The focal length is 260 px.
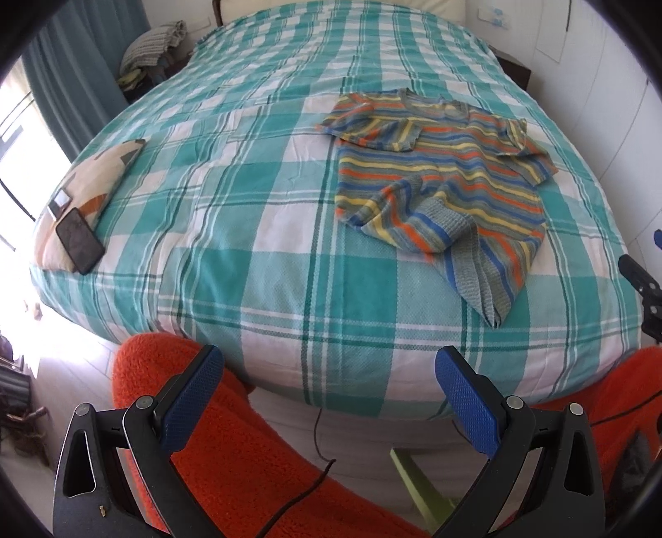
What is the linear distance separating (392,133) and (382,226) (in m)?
0.217

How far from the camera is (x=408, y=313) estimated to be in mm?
256

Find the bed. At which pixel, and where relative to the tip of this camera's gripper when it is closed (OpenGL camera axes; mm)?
(257, 231), offset (-90, 90, -187)

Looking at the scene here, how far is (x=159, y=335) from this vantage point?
0.245m

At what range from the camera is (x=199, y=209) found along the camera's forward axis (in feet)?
1.150

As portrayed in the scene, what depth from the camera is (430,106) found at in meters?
0.425

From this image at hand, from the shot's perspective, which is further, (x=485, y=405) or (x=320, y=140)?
(x=320, y=140)

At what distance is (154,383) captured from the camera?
0.175 metres

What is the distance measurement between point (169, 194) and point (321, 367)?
1.260ft

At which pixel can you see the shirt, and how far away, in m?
(438,182), 0.312 m

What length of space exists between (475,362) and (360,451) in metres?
0.497

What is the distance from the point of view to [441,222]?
0.814 ft

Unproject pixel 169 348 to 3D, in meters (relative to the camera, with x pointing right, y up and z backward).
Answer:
(-0.166, -0.079, -0.224)

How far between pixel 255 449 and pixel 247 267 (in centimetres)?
20.3

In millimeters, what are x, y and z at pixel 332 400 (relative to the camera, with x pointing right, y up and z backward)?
(7, -157, -291)

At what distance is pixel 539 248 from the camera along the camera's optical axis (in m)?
0.264

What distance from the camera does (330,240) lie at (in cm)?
29.9

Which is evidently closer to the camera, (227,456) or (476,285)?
(227,456)
